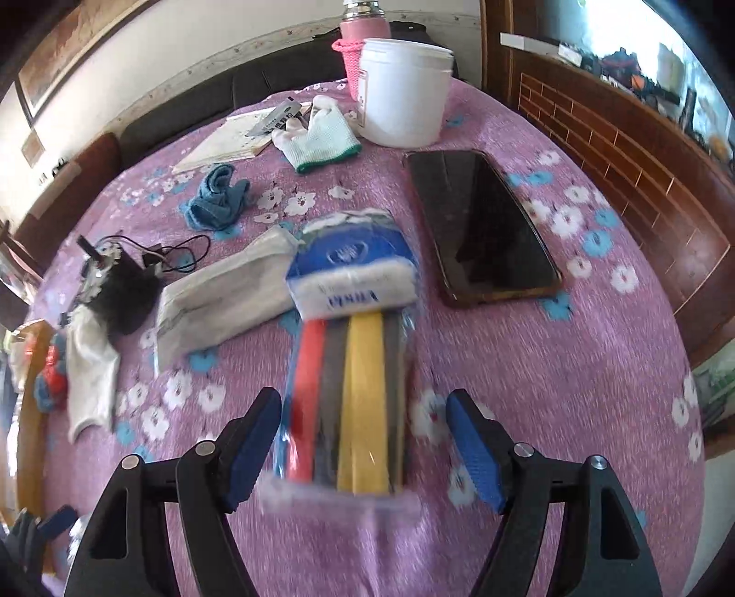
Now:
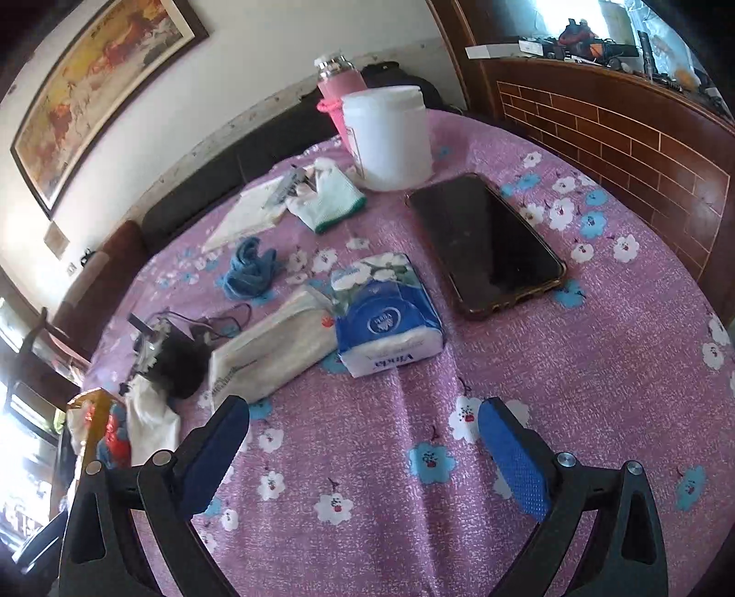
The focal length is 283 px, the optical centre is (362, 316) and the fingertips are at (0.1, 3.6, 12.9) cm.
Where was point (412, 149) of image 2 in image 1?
[424, 109]
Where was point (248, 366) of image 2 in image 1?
[199, 310]
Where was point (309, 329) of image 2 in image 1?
[273, 277]
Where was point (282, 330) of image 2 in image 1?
[243, 274]
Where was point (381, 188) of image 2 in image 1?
[380, 140]
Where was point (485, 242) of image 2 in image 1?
[481, 226]
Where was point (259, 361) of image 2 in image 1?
[212, 305]
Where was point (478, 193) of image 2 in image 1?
[483, 172]
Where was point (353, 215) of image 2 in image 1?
[343, 161]
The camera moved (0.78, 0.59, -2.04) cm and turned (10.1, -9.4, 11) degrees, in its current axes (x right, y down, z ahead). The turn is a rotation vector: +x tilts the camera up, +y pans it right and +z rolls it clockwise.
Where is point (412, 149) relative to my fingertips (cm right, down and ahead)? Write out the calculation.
In image 1: (424, 109)
Lens distortion: too large to triangulate
Estimated depth: about 24.0 cm
Right of the camera: about 4.9 cm
Down from the camera: about -16.5 cm
Offset = (right, down, depth) - fingertips = (4.9, -16.5, 24.0) - (0.1, 3.6, 12.9) = (4.8, -20.1, 11.1) cm
Would closing now pinch that exact spot? no
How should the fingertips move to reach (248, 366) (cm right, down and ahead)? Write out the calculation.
In image 1: (199, 310)
Lens distortion: large, but it mostly cancels out here
Without the rotation = (199, 310) rotated by (-10.1, 9.4, -11) degrees = (260, 384)
Disparity in y = 384 - 366 = 18 px
Pixels from centre = 384 - 316 = 68 px
Depth = (focal length * move down - pixels from centre * move ahead) / disparity = (283 * 0.59 - 68 * (-2.04)) / 18 = (166.97 - (-138.72)) / 18 = 305.69 / 18 = 17.0 cm
Right of the camera: about -7.4 cm
Down from the camera: about 3.2 cm
Offset = (right, down, depth) - fingertips = (-7.4, 3.2, 17.0) - (0.1, 3.6, 12.9) = (-7.5, -0.4, 4.1) cm
Would closing now pinch that exact spot? no
